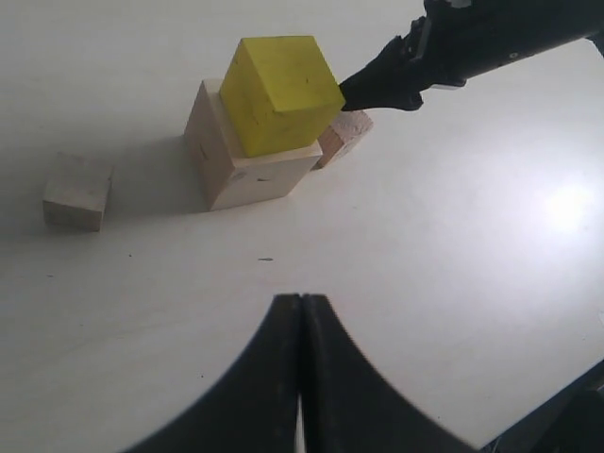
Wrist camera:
### Tap the greyish-white cube @ (76, 192) on its side farthest from the top cube @ (281, 96). Does it scoot left or right as the camera sees it?
right

### If you spun the picture half a turn, which of the greyish-white cube @ (76, 192) or the top cube @ (281, 96) would sit higher in the frame?
the greyish-white cube

